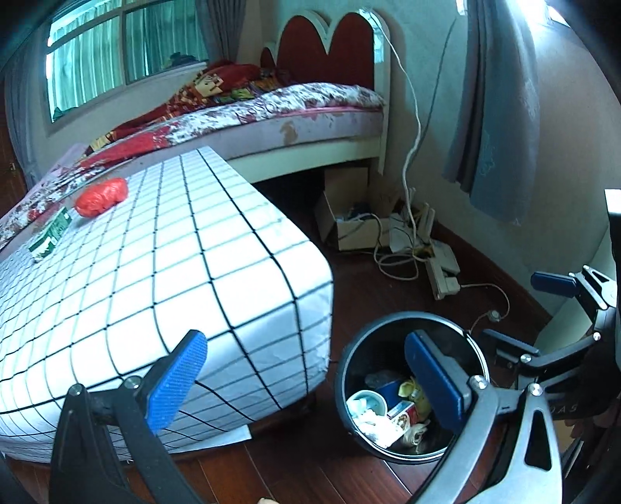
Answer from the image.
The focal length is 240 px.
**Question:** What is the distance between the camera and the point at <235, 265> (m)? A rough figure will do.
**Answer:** Approximately 0.16m

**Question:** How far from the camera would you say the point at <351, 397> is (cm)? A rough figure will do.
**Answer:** Approximately 36cm

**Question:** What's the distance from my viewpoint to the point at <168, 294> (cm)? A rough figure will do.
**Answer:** Approximately 15cm

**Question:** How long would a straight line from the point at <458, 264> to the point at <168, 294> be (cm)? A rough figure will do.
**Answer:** Approximately 90cm

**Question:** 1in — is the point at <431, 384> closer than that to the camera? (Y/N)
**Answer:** N

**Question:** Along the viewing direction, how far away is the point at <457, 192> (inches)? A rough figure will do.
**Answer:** Approximately 28in

